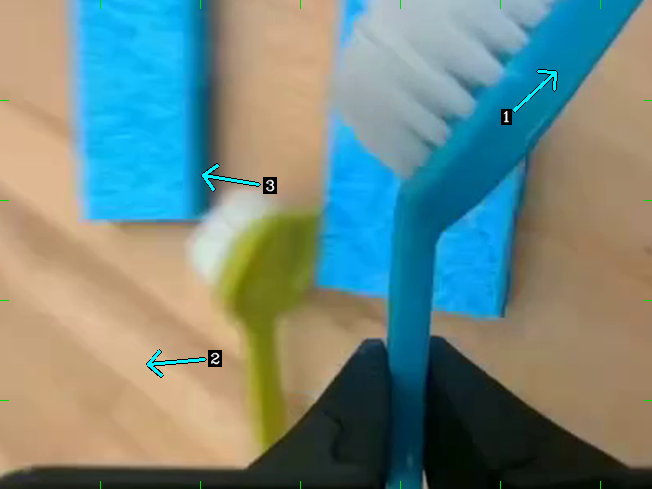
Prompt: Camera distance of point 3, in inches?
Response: 8.2

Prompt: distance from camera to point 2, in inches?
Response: 9.2

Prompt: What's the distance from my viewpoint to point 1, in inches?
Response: 3.0

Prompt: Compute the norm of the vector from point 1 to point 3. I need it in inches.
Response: 6.1

